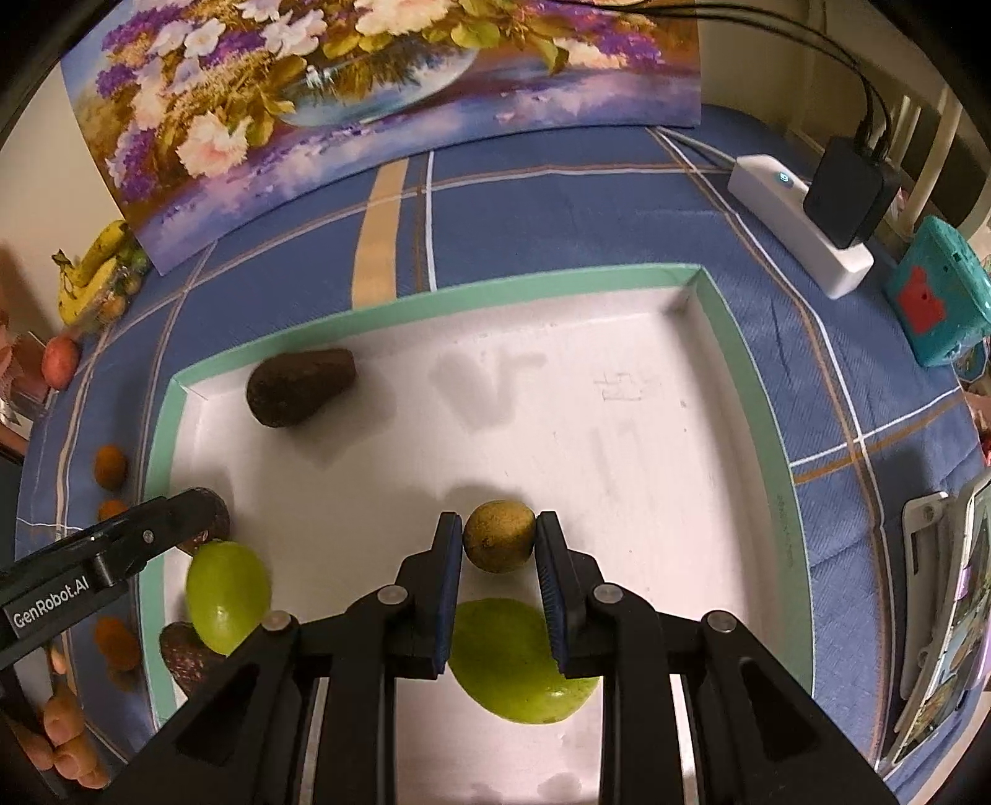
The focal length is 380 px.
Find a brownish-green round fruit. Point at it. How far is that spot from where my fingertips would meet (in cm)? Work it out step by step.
Where the fingertips would meet: pixel (496, 529), depth ≈ 12.9 cm
Brownish-green round fruit: pixel (500, 529), depth ≈ 11.1 cm
Forward = object depth - fingertip depth = 11.1 - 12.9 = -1.8 cm
Right of the fingertips ≈ 0.1 cm
Down from the fingertips ≈ -0.5 cm
Total distance = √(forward² + right² + down²) = √((-1.8)² + 0.1² + (-0.5)²) = 1.9 cm
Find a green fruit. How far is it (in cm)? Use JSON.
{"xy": [500, 661], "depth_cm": 9.0}
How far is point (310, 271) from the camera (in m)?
0.203
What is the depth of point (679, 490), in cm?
13.0
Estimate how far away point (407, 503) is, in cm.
14.4
